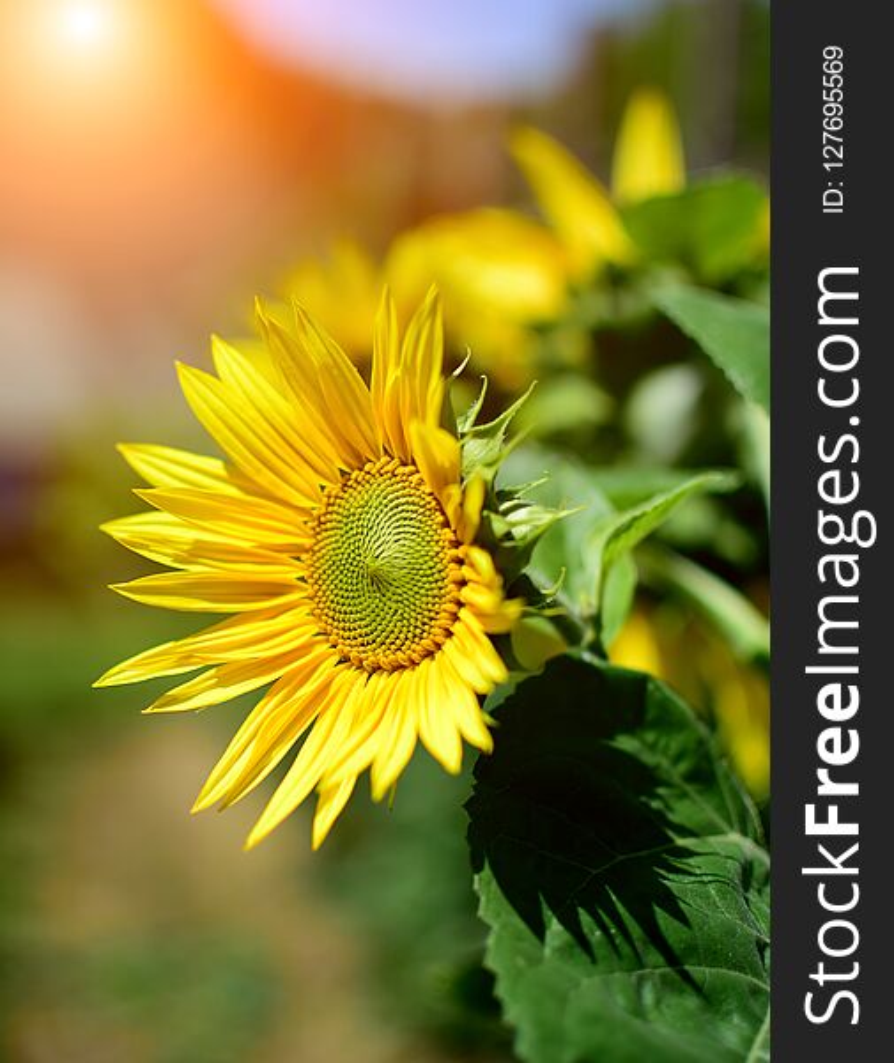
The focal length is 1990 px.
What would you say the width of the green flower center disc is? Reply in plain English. The span of the green flower center disc from edge to edge is 2.5 inches.
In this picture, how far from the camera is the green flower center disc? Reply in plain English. Measured from the camera, the green flower center disc is 23.7 inches away.
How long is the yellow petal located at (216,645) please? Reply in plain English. The estimate for the length of the yellow petal located at (216,645) is 2.6 inches.
